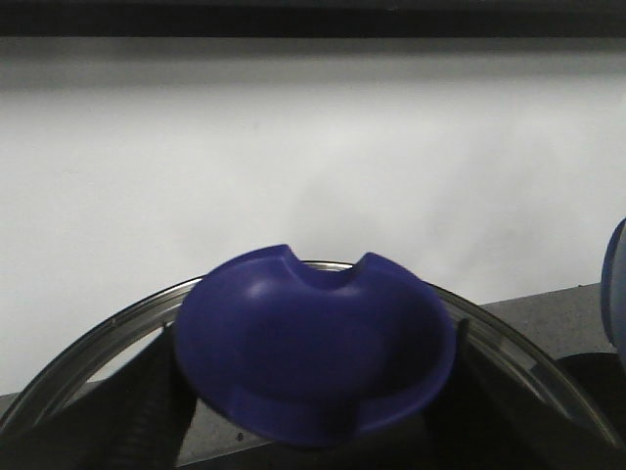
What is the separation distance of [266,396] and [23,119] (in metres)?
0.283

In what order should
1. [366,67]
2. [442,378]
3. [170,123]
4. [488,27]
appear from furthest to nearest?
[366,67] > [170,123] > [488,27] > [442,378]

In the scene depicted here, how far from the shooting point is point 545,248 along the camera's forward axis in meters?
0.529

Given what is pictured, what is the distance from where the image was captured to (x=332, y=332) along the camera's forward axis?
0.338ft

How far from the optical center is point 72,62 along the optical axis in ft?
0.947

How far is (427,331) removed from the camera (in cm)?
9.7

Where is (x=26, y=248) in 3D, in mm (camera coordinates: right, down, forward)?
(-203, 23, 345)

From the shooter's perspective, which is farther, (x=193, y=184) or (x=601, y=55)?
(x=601, y=55)

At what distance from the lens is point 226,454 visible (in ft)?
1.247

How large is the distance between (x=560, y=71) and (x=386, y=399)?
414mm

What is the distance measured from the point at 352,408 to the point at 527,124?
0.413 m

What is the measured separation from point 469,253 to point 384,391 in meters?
0.430

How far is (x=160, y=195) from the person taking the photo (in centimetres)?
35.5

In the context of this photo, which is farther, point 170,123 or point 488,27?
point 170,123

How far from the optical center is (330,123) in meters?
0.369

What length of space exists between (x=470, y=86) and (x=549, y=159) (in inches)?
5.05

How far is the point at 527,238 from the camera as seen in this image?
0.512 m

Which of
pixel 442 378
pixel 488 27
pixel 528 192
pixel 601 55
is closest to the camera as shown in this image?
pixel 442 378

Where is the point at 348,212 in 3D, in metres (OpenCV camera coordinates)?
(0.031, -0.002, 0.422)

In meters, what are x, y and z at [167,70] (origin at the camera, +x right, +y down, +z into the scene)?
(-0.093, -0.093, 0.309)

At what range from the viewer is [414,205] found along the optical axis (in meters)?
0.440

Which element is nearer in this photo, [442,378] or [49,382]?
[442,378]

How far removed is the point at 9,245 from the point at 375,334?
12.91 inches
